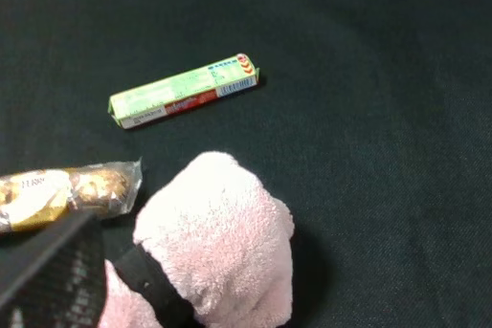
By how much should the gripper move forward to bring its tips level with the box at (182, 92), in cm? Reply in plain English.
The approach-axis offset between the TCP and the box at (182, 92) is 38.0cm.
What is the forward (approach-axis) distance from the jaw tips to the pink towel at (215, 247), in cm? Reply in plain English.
The forward distance from the fingertips along the tool axis to the pink towel at (215, 247) is 19.0cm.
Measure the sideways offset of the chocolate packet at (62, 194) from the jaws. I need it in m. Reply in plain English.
Centering the tool tip on the chocolate packet at (62, 194) calls for a sideways translation of 0.183m to the left.
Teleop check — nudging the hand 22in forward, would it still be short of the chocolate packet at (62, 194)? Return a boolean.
false
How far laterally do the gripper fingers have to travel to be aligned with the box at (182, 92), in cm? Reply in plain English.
The lateral offset of the box at (182, 92) from the gripper fingertips is 11.2cm to the left.
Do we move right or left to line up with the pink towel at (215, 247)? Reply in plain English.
Measured against the claw, the pink towel at (215, 247) lies left.
